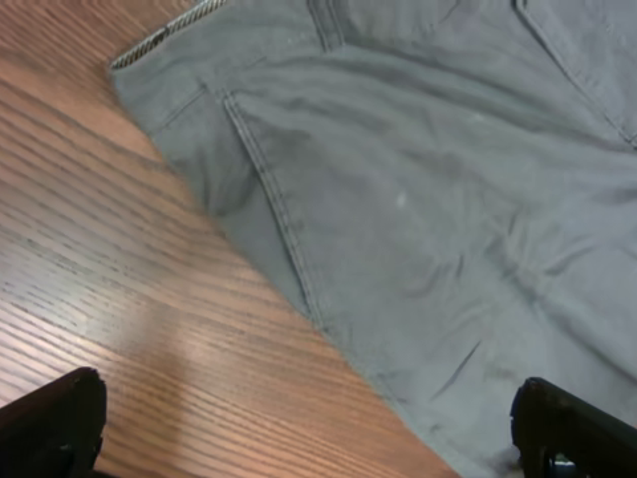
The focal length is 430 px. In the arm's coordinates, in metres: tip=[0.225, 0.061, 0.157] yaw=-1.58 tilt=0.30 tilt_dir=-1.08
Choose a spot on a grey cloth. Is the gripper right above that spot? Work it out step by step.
Grey cloth: pixel (443, 226)
Where the gripper would land: (234, 211)
Offset right in the image ≈ 0.138 m
Offset up in the image ≈ -0.018 m
Image right, in the arm's axes = (cos(yaw), sin(yaw)) = (cos(-1.58), sin(-1.58)) = (-0.009, -1.000)
Image up, in the arm's axes = (-sin(yaw), cos(yaw)) = (1.000, -0.009)
Move = offset right × image right + offset up × image up = 0.138 × (-0.009, -1.000) + (-0.018) × (1.000, -0.009) = (-0.019, -0.138) m
Goal = tip + move = (0.225, 0.061) + (-0.019, -0.138) = (0.206, -0.077) m
Distance to move = √((-0.019)² + (-0.138)²) = 0.139 m
Lined up (within 0.02 m)? 0.139 ≥ 0.02, so no
